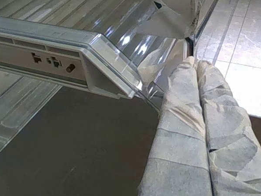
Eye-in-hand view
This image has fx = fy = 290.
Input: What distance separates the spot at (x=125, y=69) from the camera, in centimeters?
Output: 21.2 centimeters
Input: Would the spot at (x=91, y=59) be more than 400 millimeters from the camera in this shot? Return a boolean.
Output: false
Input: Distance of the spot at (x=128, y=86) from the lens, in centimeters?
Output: 21.3 centimeters
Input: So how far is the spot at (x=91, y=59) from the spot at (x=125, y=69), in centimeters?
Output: 2.5 centimeters
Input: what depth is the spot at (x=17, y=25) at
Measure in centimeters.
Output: 23.6 centimeters
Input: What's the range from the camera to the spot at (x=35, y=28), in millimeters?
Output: 229 millimeters
